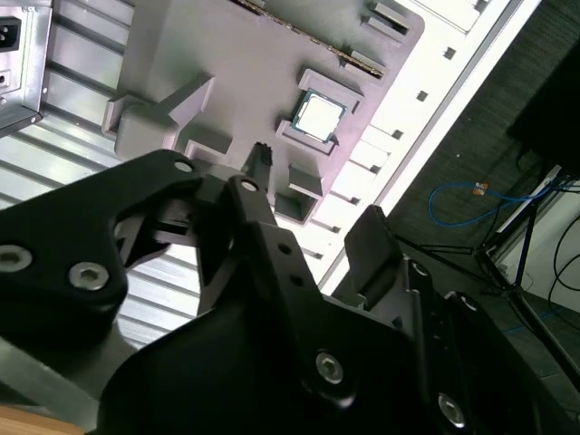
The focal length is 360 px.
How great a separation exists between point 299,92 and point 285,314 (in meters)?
0.28

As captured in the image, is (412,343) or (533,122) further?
(533,122)

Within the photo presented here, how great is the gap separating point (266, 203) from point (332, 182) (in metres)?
0.26

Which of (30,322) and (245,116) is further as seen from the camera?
(245,116)

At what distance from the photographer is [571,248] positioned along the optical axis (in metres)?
1.27

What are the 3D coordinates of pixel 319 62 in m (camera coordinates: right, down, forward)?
(0.026, -0.129, 0.303)

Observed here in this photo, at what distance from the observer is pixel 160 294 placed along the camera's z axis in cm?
44.7

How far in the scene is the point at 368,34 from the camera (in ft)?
0.96

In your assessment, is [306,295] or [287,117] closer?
[306,295]

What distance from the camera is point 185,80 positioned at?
0.31 metres

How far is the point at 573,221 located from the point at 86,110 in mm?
1457

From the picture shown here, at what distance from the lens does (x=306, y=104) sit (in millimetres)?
309

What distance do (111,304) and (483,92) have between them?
131.1cm

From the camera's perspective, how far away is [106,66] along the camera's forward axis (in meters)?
0.31

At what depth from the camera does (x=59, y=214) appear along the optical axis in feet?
0.24

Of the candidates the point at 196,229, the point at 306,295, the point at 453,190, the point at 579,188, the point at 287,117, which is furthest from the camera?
the point at 453,190

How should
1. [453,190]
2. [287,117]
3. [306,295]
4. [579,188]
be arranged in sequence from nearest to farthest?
[306,295], [287,117], [579,188], [453,190]

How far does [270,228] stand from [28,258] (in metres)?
0.05

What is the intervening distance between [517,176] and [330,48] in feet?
4.16

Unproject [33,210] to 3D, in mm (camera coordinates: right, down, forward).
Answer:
(-51, -1, 70)

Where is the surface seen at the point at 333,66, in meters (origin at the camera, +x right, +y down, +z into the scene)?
(0.038, -0.127, 0.304)

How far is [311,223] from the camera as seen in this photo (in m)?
0.40

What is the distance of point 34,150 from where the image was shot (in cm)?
35.3
